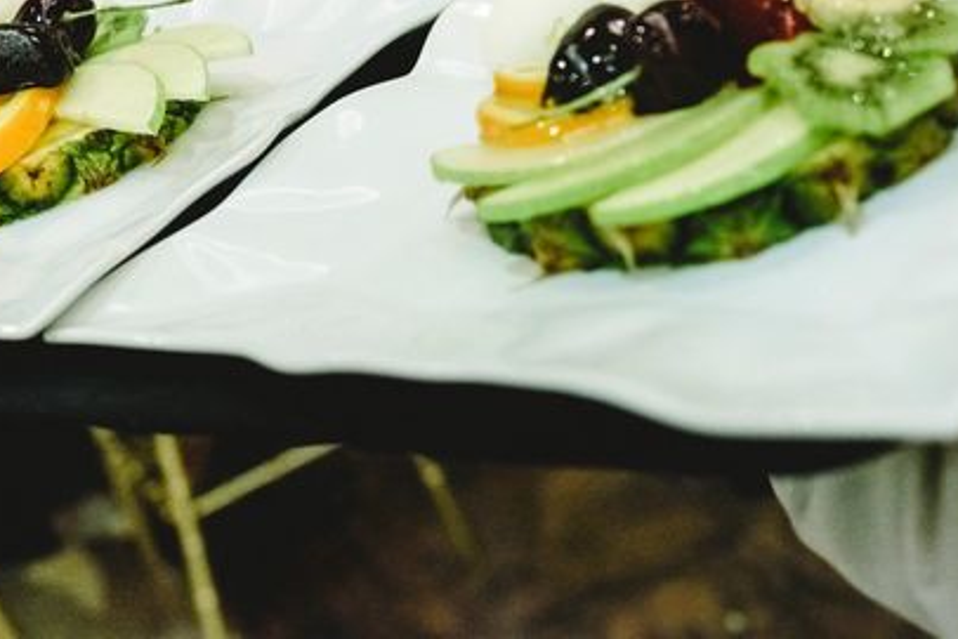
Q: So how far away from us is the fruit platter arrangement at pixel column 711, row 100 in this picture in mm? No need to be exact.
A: 500
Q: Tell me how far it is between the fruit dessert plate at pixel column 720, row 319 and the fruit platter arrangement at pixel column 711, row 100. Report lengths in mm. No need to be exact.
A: 70
